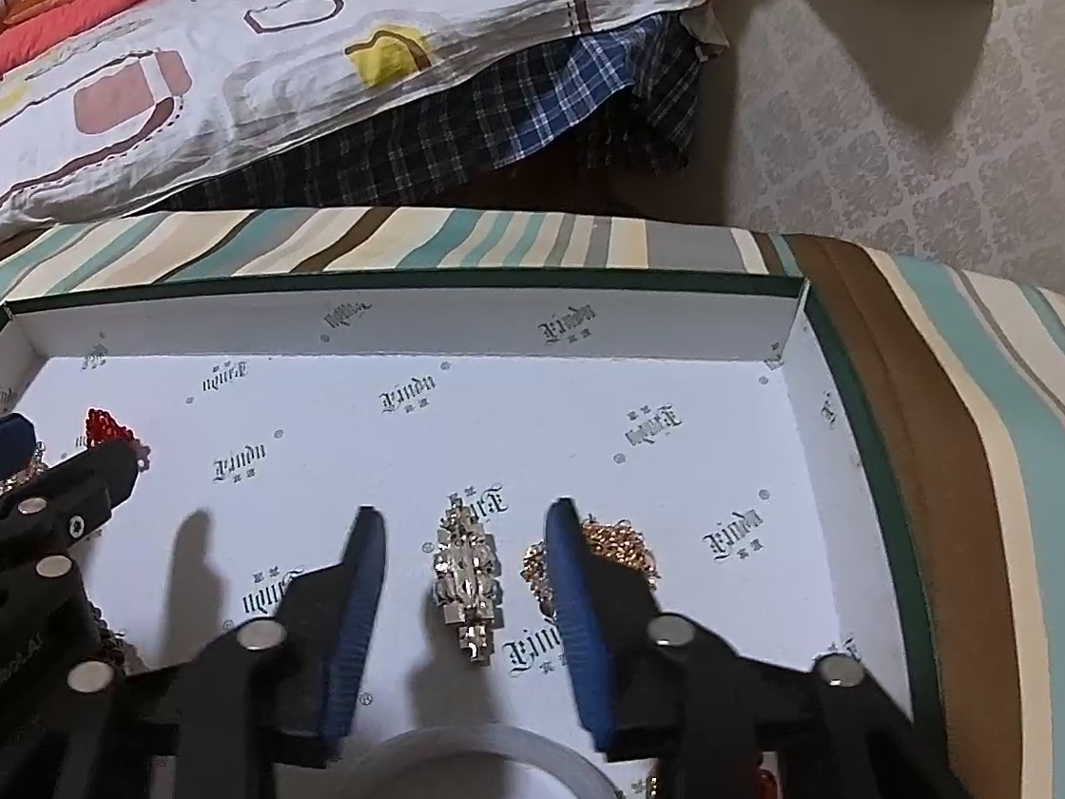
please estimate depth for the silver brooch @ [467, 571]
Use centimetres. That's 14.0 cm.
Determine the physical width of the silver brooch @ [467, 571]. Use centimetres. That'd be about 1.6 cm.
